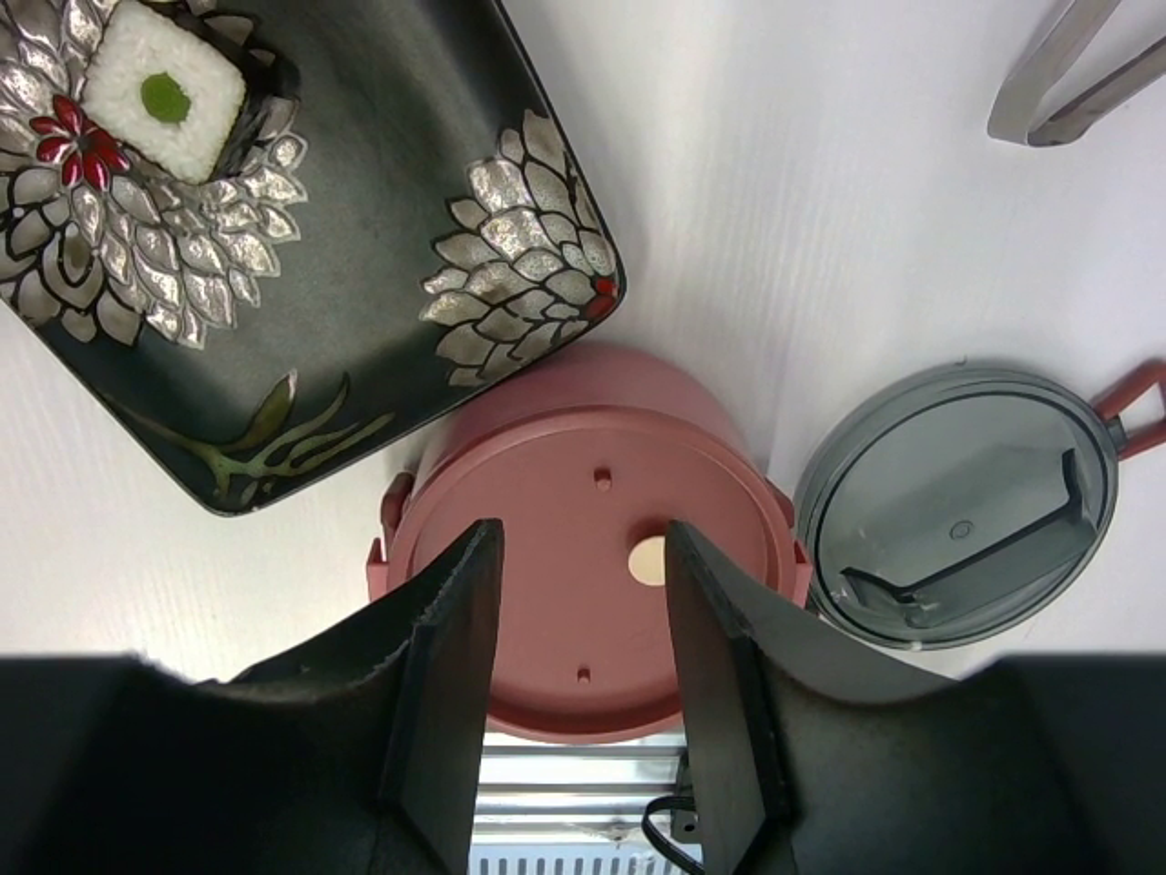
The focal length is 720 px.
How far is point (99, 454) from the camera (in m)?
0.294
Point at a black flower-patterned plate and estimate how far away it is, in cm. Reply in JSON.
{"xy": [297, 223], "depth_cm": 25.1}
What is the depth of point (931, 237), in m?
0.274
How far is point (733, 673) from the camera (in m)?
0.082
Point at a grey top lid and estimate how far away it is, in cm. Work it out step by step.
Location: (957, 502)
Opposite edges: (799, 492), (1107, 523)
Size in pixels = sqrt((1107 - 799)^2 + (523 - 492)^2) = 310 px
True size: about 14.2 cm
Distance = focal length * true size / size in pixels = 720 * 14.2 / 310 = 33.0 cm
